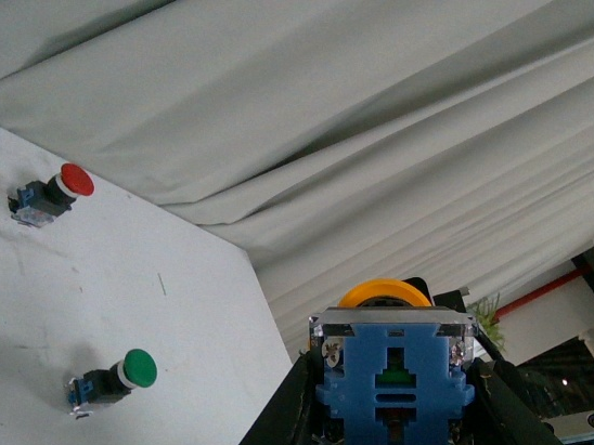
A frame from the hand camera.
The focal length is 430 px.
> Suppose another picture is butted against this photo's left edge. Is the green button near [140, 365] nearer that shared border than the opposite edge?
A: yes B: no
A
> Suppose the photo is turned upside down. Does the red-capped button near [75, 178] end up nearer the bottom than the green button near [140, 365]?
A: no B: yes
B
